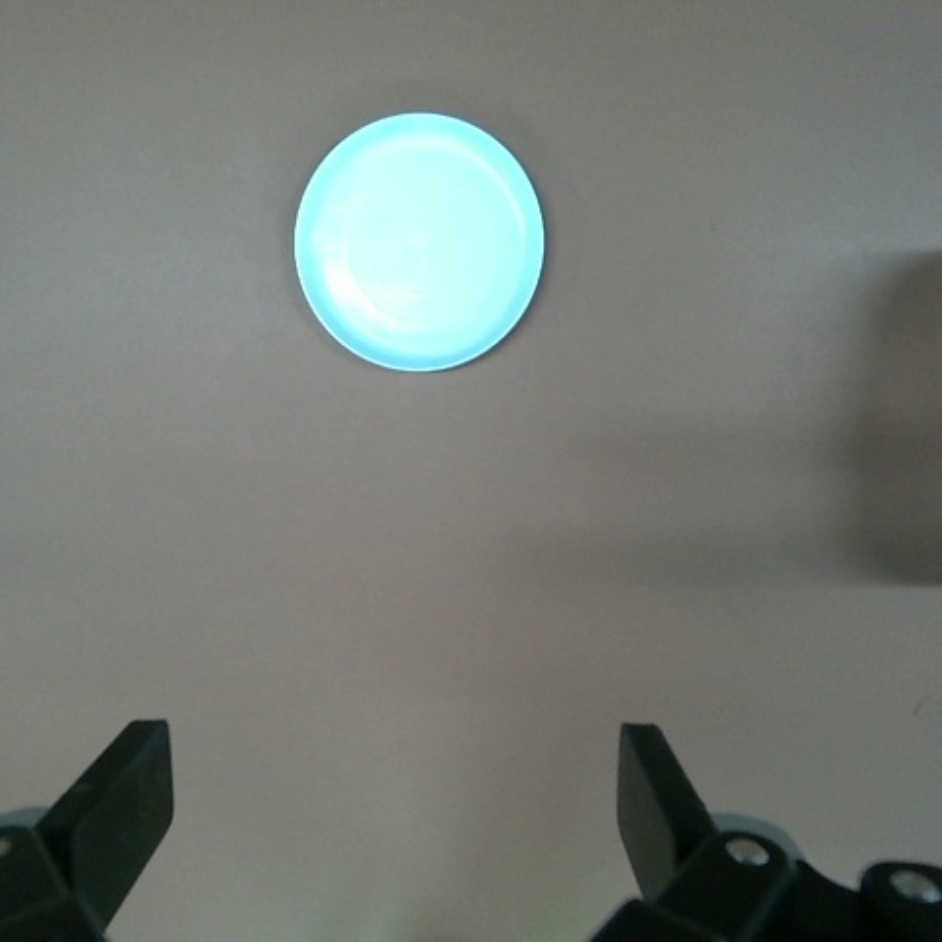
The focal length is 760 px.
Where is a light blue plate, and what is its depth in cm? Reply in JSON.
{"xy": [420, 226], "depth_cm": 57.1}
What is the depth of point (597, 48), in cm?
55.1
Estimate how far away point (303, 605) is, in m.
0.634
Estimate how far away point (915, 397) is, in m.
0.579
